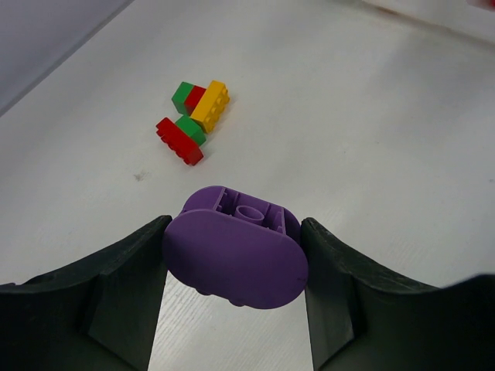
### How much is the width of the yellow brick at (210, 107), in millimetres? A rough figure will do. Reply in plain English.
roughly 32 mm

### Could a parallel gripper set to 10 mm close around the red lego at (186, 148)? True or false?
false

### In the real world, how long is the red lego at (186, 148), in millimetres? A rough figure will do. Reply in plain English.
About 69 mm.

